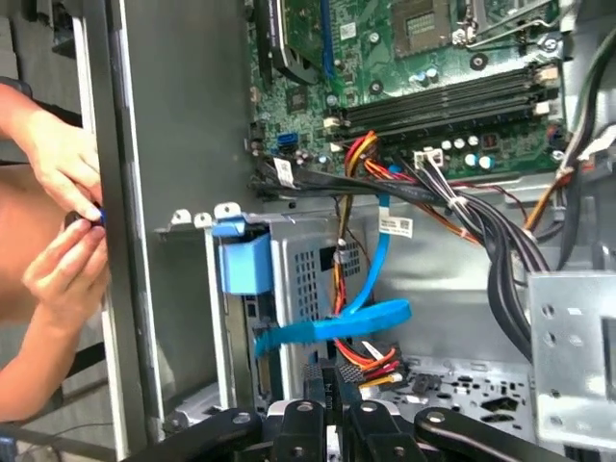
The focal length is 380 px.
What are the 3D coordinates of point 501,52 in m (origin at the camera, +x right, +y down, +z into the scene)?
(0.134, -0.125, 0.259)

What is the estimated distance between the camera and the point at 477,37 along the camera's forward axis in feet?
0.87

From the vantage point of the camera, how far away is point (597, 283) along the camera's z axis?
0.411ft

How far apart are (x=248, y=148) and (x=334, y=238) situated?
13.2cm

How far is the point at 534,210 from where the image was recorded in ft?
0.79

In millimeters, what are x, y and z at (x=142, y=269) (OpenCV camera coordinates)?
(-95, 20, 222)

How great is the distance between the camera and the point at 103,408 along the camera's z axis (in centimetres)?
176.5

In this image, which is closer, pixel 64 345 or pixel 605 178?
pixel 605 178

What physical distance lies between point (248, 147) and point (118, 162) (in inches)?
5.72

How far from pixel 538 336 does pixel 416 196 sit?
12.0 cm

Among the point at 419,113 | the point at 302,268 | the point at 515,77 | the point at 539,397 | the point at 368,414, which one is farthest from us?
the point at 419,113

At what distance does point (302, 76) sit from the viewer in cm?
28.6

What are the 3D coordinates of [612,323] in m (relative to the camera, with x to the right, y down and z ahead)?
(0.101, 0.029, 0.124)

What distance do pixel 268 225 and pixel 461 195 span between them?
0.11 metres

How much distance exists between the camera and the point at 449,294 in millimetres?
301

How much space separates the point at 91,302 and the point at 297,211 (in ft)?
1.01

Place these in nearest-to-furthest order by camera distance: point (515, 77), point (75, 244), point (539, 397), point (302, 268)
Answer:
1. point (539, 397)
2. point (302, 268)
3. point (515, 77)
4. point (75, 244)

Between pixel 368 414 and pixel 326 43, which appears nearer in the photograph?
pixel 368 414

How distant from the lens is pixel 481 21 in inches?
10.21

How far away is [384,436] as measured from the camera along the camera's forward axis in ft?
0.31

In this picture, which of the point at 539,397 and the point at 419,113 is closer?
the point at 539,397

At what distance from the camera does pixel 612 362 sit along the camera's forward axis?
4.92 inches

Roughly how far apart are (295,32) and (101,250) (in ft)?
1.11
